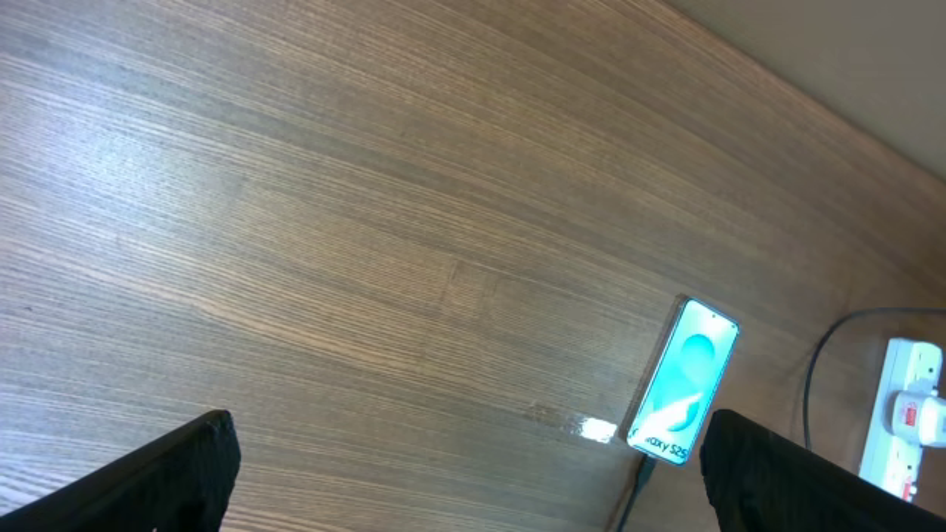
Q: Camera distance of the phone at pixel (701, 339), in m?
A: 0.44 m
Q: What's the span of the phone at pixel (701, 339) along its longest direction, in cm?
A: 14 cm
